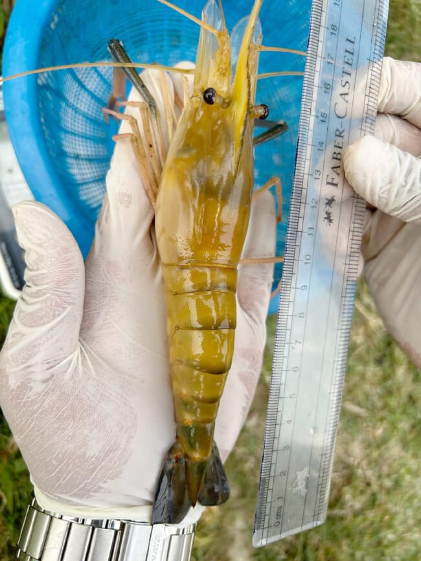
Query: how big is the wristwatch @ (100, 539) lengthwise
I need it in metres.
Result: About 0.069 m.
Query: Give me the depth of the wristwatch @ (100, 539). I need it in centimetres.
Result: About 29.3 cm.
